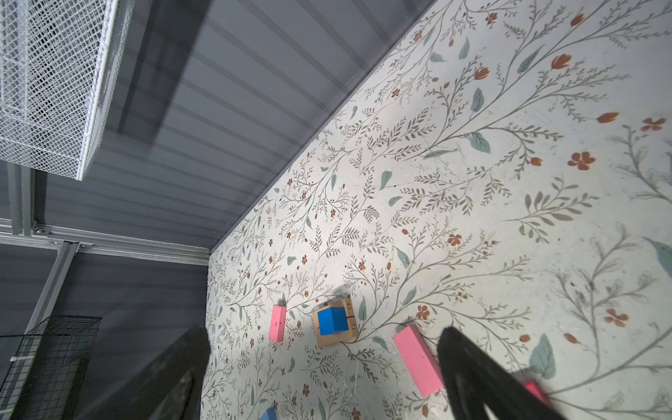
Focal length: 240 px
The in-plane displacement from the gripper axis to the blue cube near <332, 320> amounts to 1.5 centimeters right and 19.5 centimeters down.
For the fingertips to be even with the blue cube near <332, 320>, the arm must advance 16.4 centimeters.
